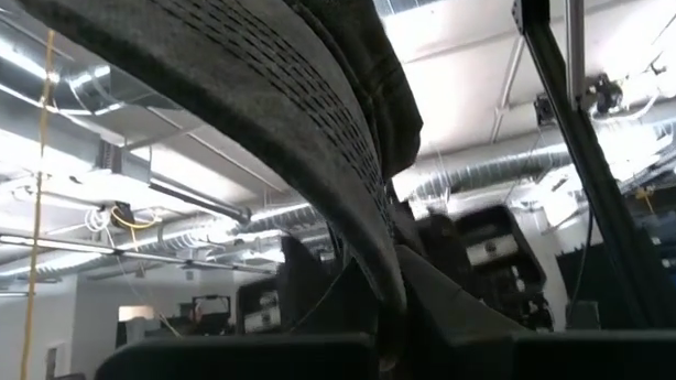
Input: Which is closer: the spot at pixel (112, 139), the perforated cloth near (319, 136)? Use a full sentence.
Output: Weighing the spot at pixel (112, 139) against the perforated cloth near (319, 136) for camera distance, the nearer is the perforated cloth near (319, 136).
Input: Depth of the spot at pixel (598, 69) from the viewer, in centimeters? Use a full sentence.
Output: From the viewpoint of this photo, the spot at pixel (598, 69) is 278.6 centimeters away.
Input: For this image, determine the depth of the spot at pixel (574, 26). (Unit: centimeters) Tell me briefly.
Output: The spot at pixel (574, 26) sits 50.4 centimeters from the camera.
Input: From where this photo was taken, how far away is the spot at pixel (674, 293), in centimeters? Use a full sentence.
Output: The distance between the lens and the spot at pixel (674, 293) is 47.7 centimeters.
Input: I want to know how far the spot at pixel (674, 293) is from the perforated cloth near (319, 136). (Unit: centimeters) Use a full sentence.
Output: The actual distance between the spot at pixel (674, 293) and the perforated cloth near (319, 136) is close to 63.5 centimeters.
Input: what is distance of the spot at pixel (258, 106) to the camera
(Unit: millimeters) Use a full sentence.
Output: The spot at pixel (258, 106) has a depth from the camera of 70 millimeters.
